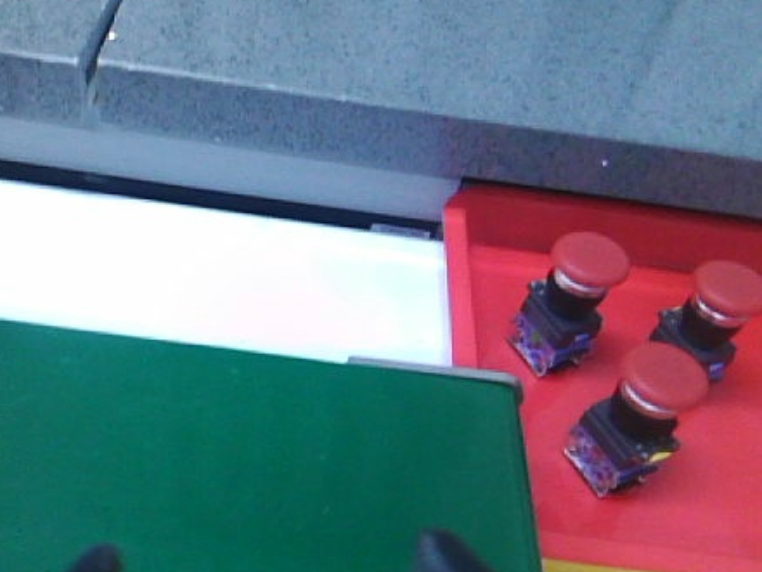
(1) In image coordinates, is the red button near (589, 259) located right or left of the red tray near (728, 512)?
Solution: Left
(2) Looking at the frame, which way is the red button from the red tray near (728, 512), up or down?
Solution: Up
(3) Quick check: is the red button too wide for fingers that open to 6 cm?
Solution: Nope
